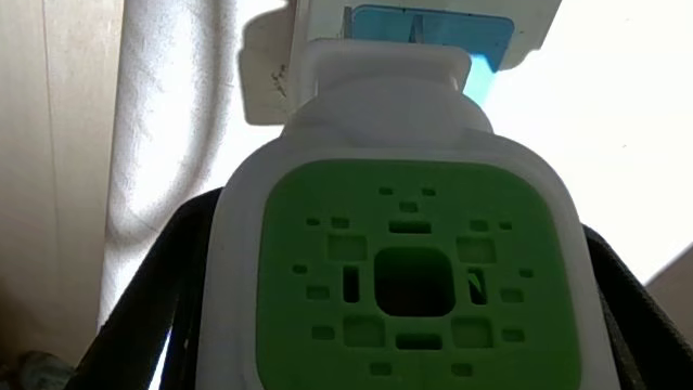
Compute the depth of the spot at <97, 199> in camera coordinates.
135.8 centimetres
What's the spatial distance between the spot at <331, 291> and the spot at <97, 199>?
136.6 centimetres
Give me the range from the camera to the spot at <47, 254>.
148.3 centimetres
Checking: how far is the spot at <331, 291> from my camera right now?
8.1 centimetres
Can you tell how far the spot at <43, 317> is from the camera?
165.8 centimetres
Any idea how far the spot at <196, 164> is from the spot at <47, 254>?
139.8 centimetres
